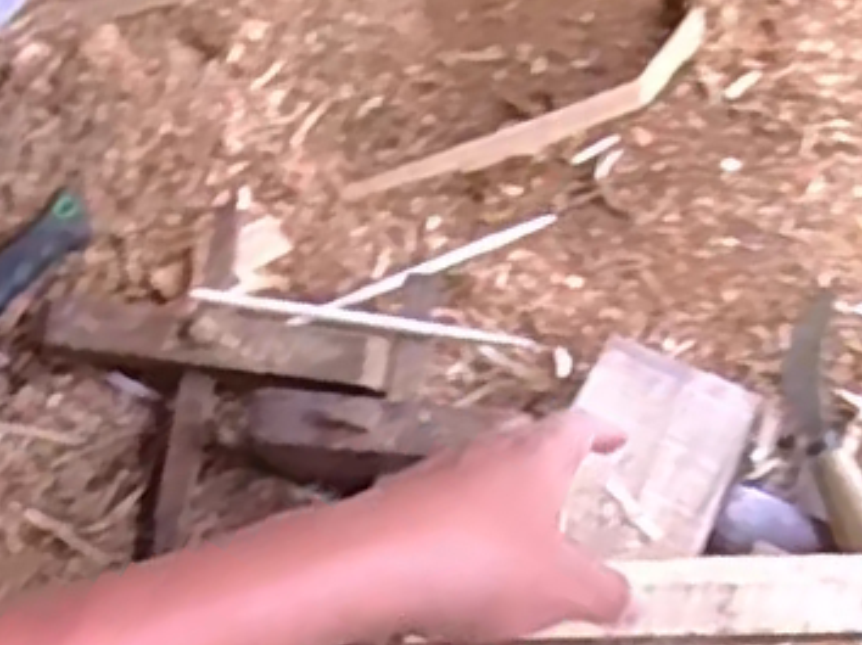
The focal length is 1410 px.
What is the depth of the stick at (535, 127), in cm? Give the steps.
Opposite edges: (345, 200), (705, 14)
True size ≈ 25.3 cm
Apparent size = √((705 − 345)² + (200 − 14)²) = 405 px
Distance from the camera = focal length × true size / apparent size = 1410 × 25.3 / 405 = 88.1 cm
